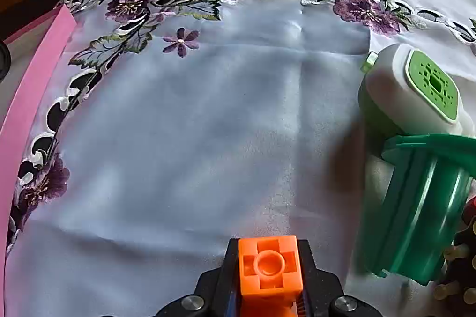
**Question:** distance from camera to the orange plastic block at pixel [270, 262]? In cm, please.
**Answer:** 9.3 cm

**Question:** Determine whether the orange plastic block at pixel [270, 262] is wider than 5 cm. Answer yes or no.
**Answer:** no

